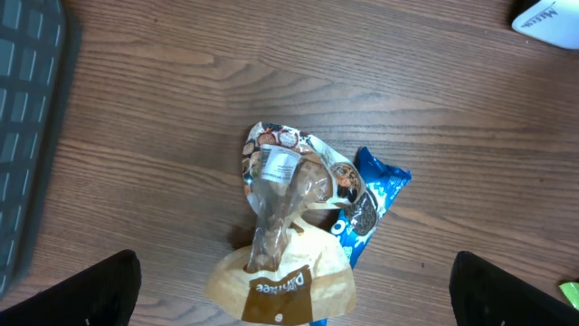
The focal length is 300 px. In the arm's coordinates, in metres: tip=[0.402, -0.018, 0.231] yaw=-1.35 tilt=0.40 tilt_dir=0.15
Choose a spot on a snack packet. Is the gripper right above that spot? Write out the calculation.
Snack packet: pixel (280, 283)
Going straight down, the gripper lands at: (283, 188)
Offset right in the image ≈ -0.002 m
Offset up in the image ≈ -0.096 m
Image right, in the arm's axes = (cos(yaw), sin(yaw)) = (cos(-1.35), sin(-1.35)) = (0.219, -0.976)
Image up, in the arm's axes = (-sin(yaw), cos(yaw)) = (0.976, 0.219)
Move = offset right × image right + offset up × image up = -0.002 × (0.219, -0.976) + (-0.096) × (0.976, 0.219) = (-0.094, -0.019) m
Goal = tip + move = (0.402, -0.018) + (-0.094, -0.019) = (0.308, -0.037) m
Distance to move = √((-0.094)² + (-0.019)²) = 0.096 m
Lined up (within 0.02 m)? 0.096 ≥ 0.02, so no
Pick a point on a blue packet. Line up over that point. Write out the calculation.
Blue packet: pixel (386, 177)
Going straight down, the gripper lands at: (283, 188)
Offset right in the image ≈ 0.105 m
Offset up in the image ≈ 0.009 m
Image right, in the arm's axes = (cos(yaw), sin(yaw)) = (cos(-1.35), sin(-1.35)) = (0.219, -0.976)
Image up, in the arm's axes = (-sin(yaw), cos(yaw)) = (0.976, 0.219)
Move = offset right × image right + offset up × image up = 0.105 × (0.219, -0.976) + 0.009 × (0.976, 0.219) = (0.032, -0.101) m
Goal = tip + move = (0.402, -0.018) + (0.032, -0.101) = (0.434, -0.119) m
Distance to move = √(0.032² + (-0.101)²) = 0.106 m
Already lined up (within 0.02 m)? 0.106 ≥ 0.02, so no
